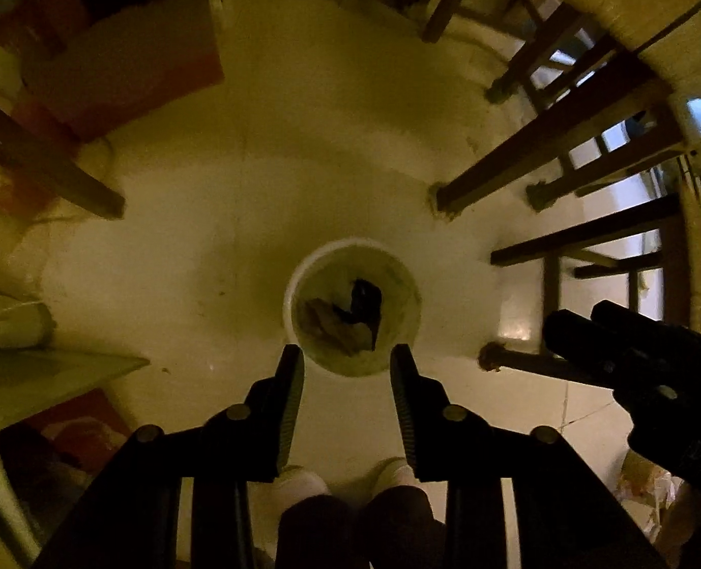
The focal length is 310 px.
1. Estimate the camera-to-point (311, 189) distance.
532 mm.
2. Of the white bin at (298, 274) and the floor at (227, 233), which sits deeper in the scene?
The floor.
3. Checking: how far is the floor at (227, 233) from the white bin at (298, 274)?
209 mm.
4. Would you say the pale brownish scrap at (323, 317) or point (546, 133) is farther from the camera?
The pale brownish scrap at (323, 317).
